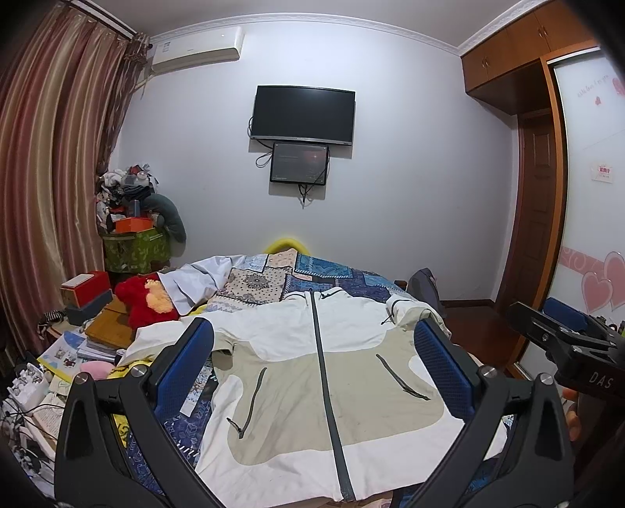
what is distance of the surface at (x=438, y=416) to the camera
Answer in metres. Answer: Close to 0.281 metres.
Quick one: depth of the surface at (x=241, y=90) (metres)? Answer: Approximately 1.536 metres.
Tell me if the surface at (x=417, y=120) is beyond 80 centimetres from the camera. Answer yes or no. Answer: yes
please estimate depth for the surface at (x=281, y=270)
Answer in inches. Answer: 39.7 inches or so.
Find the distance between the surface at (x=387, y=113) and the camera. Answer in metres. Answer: Looks like 1.599 metres.
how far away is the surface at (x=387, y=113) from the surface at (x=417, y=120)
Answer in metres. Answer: About 0.263 metres apart.
